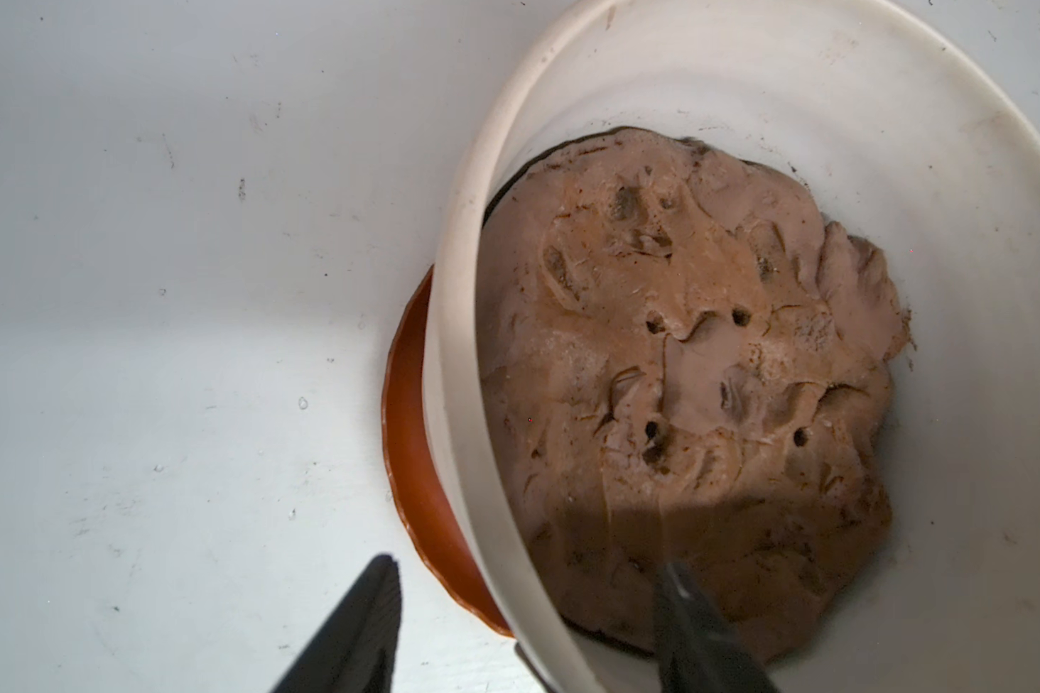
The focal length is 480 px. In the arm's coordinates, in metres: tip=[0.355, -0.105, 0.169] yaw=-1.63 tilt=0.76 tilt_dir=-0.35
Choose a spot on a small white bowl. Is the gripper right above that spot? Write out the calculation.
Small white bowl: pixel (989, 635)
Spot straight below the gripper: (529, 578)
Gap right in the image ≈ 0.141 m
Gap up in the image ≈ -0.027 m
Image right, in the arm's axes = (cos(yaw), sin(yaw)) = (cos(-1.63), sin(-1.63)) = (-0.059, -0.998)
Image up, in the arm's axes = (-sin(yaw), cos(yaw)) = (0.998, -0.059)
Move = gap right · image right + gap up · image up = 0.141 · (-0.059, -0.998) + (-0.027) · (0.998, -0.059) = (-0.035, -0.139) m
Goal = tip + move = (0.355, -0.105) + (-0.035, -0.139) = (0.320, -0.244) m
Distance to move = √((-0.035)² + (-0.139)²) = 0.143 m
Lined up (within 0.02 m)? 0.143 ≥ 0.02, so no
